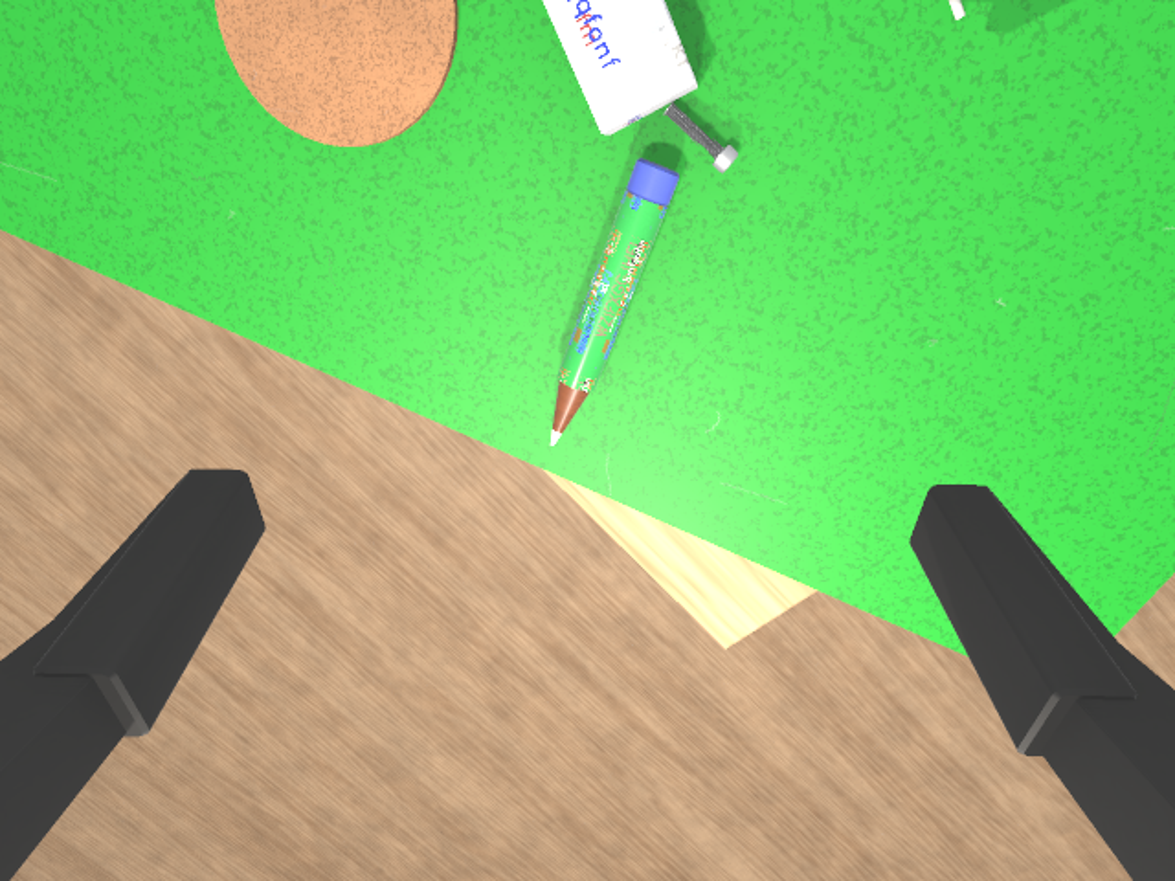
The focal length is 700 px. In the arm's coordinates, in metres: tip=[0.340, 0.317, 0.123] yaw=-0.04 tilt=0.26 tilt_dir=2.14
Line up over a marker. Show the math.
Marker: pixel (612, 287)
Going straight down, the gripper lands at: (666, 275)
Gap right in the picture ≈ -0.020 m
Gap up in the picture ≈ -0.003 m
Picture right, in the arm's axes = (cos(yaw), sin(yaw)) = (cos(-0.04), sin(-0.04)) = (0.999, -0.040)
Picture up, in the arm's axes = (-sin(yaw), cos(yaw)) = (0.040, 0.999)
Move = gap right * picture right + gap up * picture up = -0.020 * (0.999, -0.040) + (-0.003) * (0.040, 0.999) = (-0.020, -0.002) m
Target = tip + move = (0.340, 0.317) + (-0.020, -0.002) = (0.320, 0.315) m
Length of the move = sqrt((-0.020)^2 + (-0.002)^2) = 0.02010 m
Lined up before moving (within 0.02 m)? 0.02010 >= 0.02, so no
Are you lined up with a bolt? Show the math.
Bolt: pixel (702, 138)
Going straight down, the gripper lands at: (666, 275)
Gap right in the picture ≈ 0.011 m
Gap up in the picture ≈ 0.052 m
Picture right, in the arm's axes = (cos(yaw), sin(yaw)) = (cos(-0.04), sin(-0.04)) = (0.999, -0.040)
Picture up, in the arm's axes = (-sin(yaw), cos(yaw)) = (0.040, 0.999)
Move = gap right * picture right + gap up * picture up = 0.011 * (0.999, -0.040) + 0.052 * (0.040, 0.999) = (0.013, 0.052) m
Target = tip + move = (0.340, 0.317) + (0.013, 0.052) = (0.353, 0.369) m
Length of the move = sqrt(0.013^2 + 0.052^2) = 0.054 m
Lined up (within 0.02 m)? 0.054 >= 0.02, so no
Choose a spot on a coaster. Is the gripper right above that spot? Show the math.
Coaster: pixel (342, 63)
Going straight down, the gripper lands at: (666, 275)
Gap right in the picture ≈ -0.131 m
Gap up in the picture ≈ 0.077 m
Picture right, in the arm's axes = (cos(yaw), sin(yaw)) = (cos(-0.04), sin(-0.04)) = (0.999, -0.040)
Picture up, in the arm's axes = (-sin(yaw), cos(yaw)) = (0.040, 0.999)
Move = gap right * picture right + gap up * picture up = -0.131 * (0.999, -0.040) + 0.077 * (0.040, 0.999) = (-0.128, 0.082) m
Target = tip + move = (0.340, 0.317) + (-0.128, 0.082) = (0.212, 0.399) m
Length of the move = sqrt((-0.128)^2 + 0.082^2) = 0.152 m
Lined up (within 0.02 m)? 0.152 >= 0.02, so no
